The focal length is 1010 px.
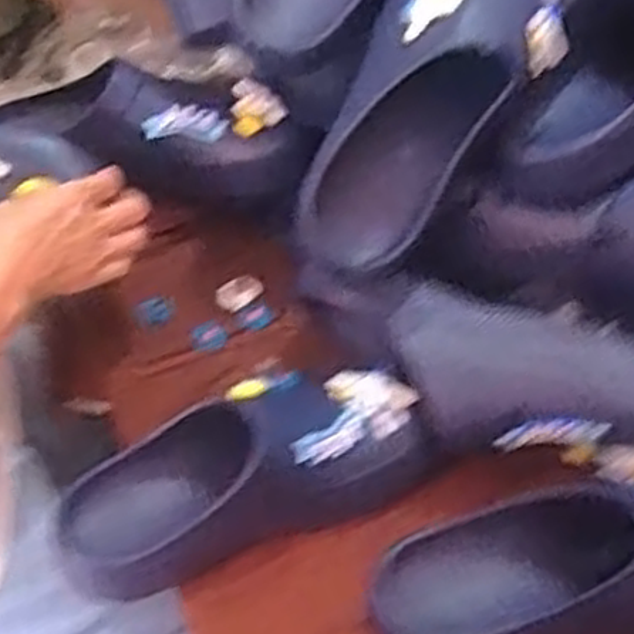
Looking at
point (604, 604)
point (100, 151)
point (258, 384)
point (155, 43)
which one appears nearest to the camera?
point (604, 604)

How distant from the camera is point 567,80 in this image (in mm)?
753

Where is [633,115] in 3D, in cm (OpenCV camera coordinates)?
(21.2, -13.5, 67.6)

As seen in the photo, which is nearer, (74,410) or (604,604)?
(604,604)

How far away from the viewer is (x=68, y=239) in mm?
693

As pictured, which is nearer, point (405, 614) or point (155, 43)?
point (405, 614)

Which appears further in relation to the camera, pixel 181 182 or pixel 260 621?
pixel 181 182

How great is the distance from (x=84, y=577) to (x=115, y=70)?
42.3cm

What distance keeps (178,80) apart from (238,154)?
9.2cm

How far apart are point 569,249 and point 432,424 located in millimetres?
162

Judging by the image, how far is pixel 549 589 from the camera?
62.0cm

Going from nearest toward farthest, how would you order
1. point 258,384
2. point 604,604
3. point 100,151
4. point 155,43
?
point 604,604
point 258,384
point 100,151
point 155,43

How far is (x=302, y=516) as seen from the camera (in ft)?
2.273

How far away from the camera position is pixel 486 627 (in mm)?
624

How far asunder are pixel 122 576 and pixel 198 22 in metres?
0.430

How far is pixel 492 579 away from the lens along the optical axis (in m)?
0.638

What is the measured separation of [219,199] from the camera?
0.877 meters

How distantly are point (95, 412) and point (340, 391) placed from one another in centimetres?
30.3

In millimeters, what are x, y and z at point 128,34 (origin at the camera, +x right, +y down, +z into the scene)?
(-180, -270, 955)

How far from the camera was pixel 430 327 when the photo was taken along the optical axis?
711 mm

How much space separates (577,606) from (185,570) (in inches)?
9.74

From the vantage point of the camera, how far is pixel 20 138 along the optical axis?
82.9 centimetres

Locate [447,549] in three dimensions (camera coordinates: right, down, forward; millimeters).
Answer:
(84, 150, 662)
